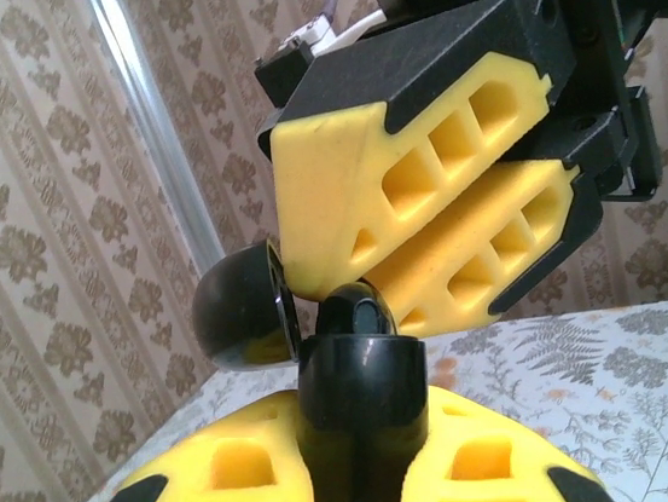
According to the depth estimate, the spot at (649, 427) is 390 mm from the camera.
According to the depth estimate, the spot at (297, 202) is 95 mm from the camera.
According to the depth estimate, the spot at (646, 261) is 599 mm from the camera.
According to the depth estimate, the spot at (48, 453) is 575 mm from the camera.
